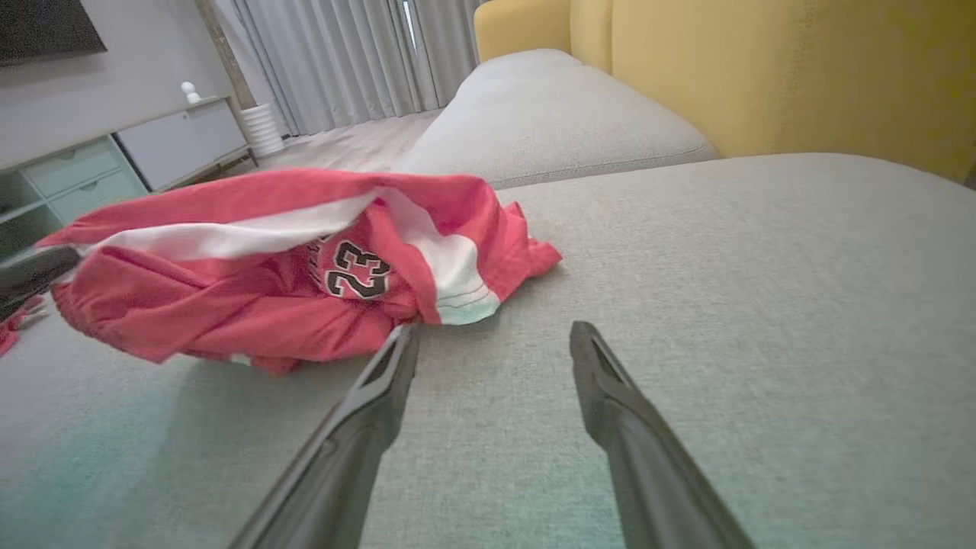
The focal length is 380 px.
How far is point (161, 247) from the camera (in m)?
0.170
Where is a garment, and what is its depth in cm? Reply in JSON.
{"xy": [229, 304], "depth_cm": 17.0}
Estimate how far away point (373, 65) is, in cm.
326.0
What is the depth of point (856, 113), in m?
0.443
